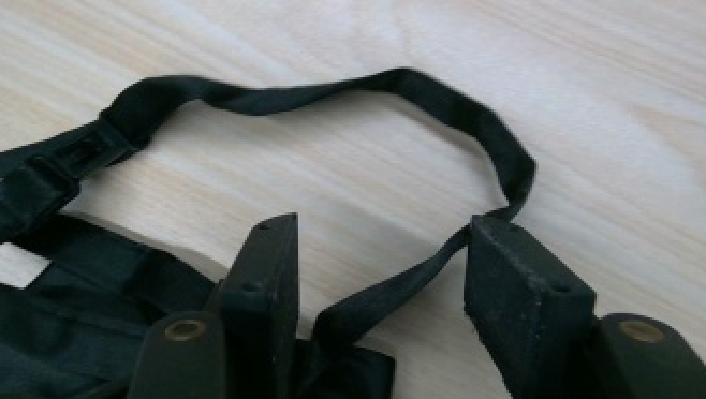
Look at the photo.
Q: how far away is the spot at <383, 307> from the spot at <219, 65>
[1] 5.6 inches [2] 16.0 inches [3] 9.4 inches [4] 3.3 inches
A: 4
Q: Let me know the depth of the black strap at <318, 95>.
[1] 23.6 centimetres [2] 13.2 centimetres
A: 2
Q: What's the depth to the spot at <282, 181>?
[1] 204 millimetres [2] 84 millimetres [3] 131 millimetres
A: 3
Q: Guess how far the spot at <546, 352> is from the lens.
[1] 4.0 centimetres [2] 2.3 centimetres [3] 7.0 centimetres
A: 3
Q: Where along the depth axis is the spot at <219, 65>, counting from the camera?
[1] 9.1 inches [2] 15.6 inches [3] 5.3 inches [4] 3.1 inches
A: 3
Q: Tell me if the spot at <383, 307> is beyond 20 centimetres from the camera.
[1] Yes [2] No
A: 2
